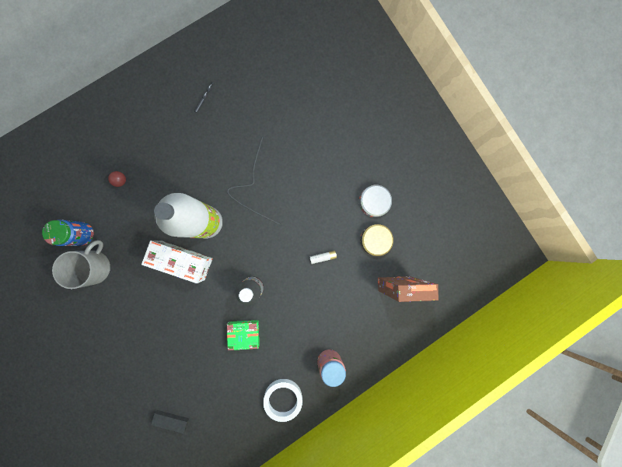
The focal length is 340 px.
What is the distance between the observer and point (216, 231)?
0.877 metres

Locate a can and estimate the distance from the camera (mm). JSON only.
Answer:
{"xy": [376, 240], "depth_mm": 901}

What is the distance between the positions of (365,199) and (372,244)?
0.399ft

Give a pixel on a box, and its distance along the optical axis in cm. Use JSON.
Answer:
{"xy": [242, 335], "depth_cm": 87.7}

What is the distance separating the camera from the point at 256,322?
881 millimetres

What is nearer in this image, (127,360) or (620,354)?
(127,360)

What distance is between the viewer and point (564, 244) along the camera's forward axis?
87.2 centimetres

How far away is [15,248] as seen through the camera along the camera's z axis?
87.5cm

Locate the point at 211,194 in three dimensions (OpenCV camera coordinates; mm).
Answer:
(-269, -104, 911)

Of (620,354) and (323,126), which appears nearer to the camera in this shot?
(323,126)

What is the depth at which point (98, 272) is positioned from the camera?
835 mm

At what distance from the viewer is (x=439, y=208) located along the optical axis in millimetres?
951

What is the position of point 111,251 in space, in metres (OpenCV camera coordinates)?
(-0.525, 0.046, 0.890)

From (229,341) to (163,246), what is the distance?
11.54 inches

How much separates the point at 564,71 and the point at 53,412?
2762mm

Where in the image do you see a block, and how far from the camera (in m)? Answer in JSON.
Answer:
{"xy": [169, 421], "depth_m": 0.868}

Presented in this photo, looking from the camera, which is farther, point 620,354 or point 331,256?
point 620,354

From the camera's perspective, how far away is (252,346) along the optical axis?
878 millimetres

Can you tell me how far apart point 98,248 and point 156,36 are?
57.88 inches

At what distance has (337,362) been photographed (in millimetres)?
826
